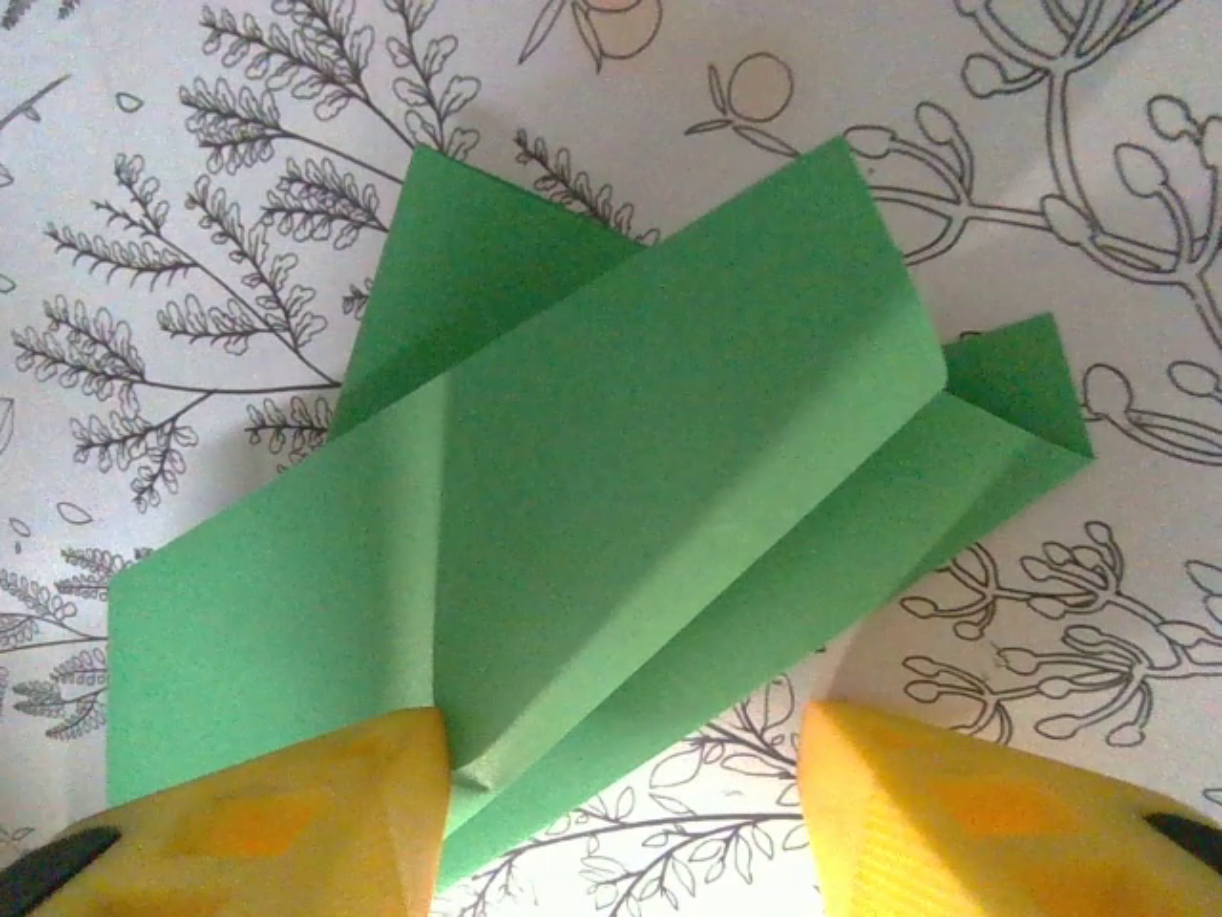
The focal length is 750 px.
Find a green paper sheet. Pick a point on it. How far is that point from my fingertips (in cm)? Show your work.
Where the fingertips would meet: at (626, 742), depth ≈ 9.3 cm
Green paper sheet: at (541, 514), depth ≈ 8.1 cm
Ahead = object depth − fingertip depth = 8.1 − 9.3 = -1.2 cm
Right of the fingertips ≈ -0.9 cm
Down from the fingertips ≈ -2.9 cm
Straight-line distance = √(ahead² + right² + down²) = √((-1.2)² + (-0.9)² + (-2.9)²) = 3.3 cm
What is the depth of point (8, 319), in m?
0.114
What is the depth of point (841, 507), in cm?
8.1
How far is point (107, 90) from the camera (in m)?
0.100
